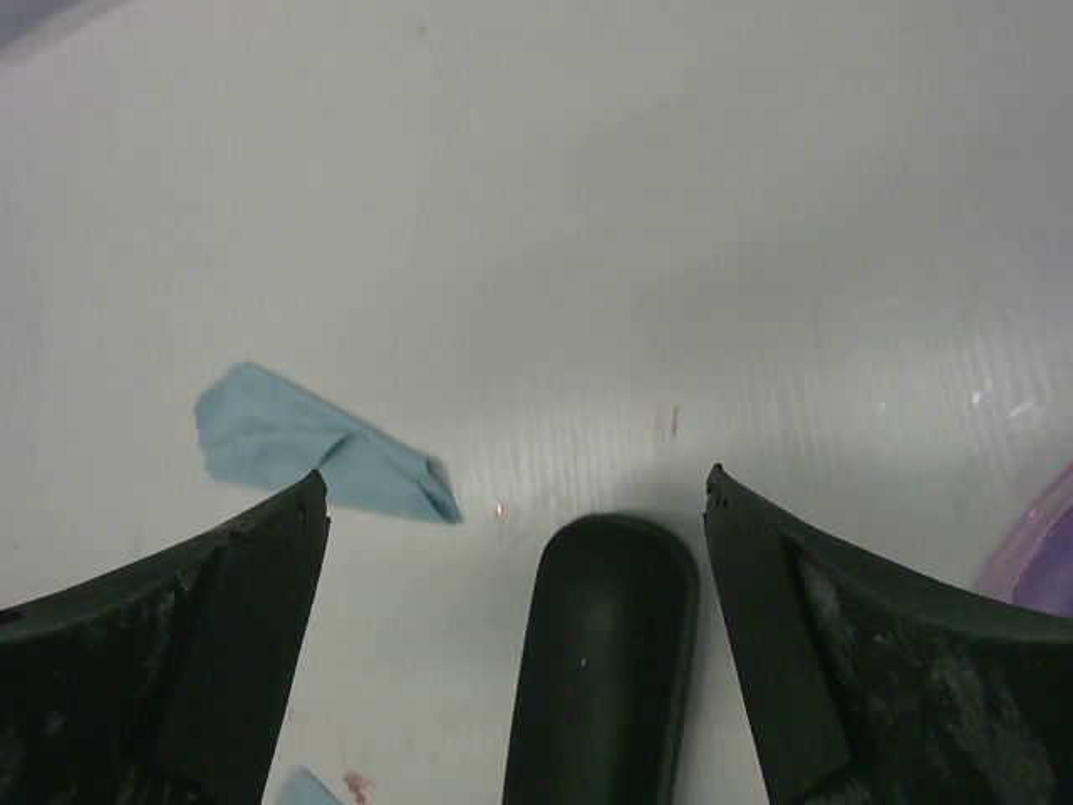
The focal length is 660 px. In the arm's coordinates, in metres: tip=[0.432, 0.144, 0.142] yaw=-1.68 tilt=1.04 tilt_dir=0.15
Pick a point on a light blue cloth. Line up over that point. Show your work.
Light blue cloth: pixel (265, 431)
Where the gripper would land: (651, 487)
Gap right in the image ≈ -0.201 m
Gap up in the image ≈ 0.029 m
Image right, in the arm's axes = (cos(yaw), sin(yaw)) = (cos(-1.68), sin(-1.68)) = (-0.109, -0.994)
Image up, in the arm's axes = (-sin(yaw), cos(yaw)) = (0.994, -0.109)
Move = gap right × image right + gap up × image up = -0.201 × (-0.109, -0.994) + 0.029 × (0.994, -0.109) = (0.051, 0.197) m
Target = tip + move = (0.432, 0.144) + (0.051, 0.197) = (0.483, 0.341) m
Distance to move = √(0.051² + 0.197²) = 0.203 m
Lined up before the move (within 0.02 m)? 0.203 ≥ 0.02, so no
